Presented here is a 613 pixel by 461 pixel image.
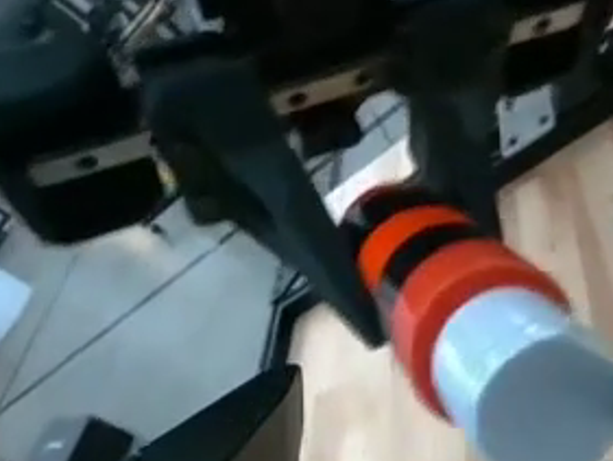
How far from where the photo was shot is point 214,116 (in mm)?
177

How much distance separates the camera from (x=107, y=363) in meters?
4.02

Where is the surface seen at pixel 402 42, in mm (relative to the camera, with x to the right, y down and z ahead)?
(28, -54, 205)

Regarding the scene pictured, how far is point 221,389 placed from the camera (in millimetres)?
2850

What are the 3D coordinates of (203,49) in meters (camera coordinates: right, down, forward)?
(-0.026, -0.047, 0.194)

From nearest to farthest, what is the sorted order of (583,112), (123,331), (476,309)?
(476,309)
(583,112)
(123,331)

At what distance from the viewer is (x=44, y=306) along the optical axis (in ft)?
18.95

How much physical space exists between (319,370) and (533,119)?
28.2 centimetres

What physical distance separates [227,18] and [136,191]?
59 mm

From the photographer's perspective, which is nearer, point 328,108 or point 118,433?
point 328,108

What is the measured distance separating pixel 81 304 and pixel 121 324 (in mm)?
1025

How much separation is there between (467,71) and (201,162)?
75 millimetres

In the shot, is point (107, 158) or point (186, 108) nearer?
point (186, 108)

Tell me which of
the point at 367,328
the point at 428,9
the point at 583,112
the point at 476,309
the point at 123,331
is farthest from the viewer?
the point at 123,331

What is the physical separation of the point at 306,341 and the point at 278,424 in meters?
0.59

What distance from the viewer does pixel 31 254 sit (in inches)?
257.34

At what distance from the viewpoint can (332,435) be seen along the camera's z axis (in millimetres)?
552

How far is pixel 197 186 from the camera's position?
0.20m

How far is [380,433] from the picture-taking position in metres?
0.51

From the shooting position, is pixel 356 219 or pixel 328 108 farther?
pixel 328 108

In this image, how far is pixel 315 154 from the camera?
0.23m

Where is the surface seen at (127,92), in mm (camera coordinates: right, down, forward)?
(-45, -35, 189)
